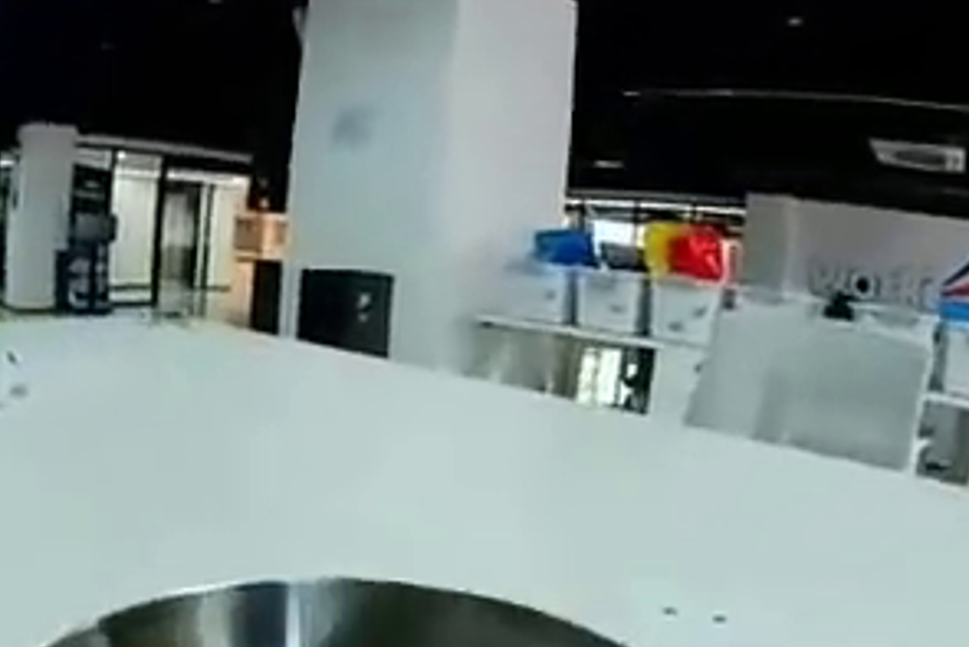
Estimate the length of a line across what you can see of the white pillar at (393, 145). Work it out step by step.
Physical size ~ 140.5 cm
Opposite edges: (293, 136), (568, 162)
Size in pixels = sqrt((568 - 293)**2 + (162 - 136)**2) = 276 px
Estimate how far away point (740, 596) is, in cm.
42.6
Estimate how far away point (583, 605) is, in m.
0.417
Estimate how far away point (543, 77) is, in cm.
322.1
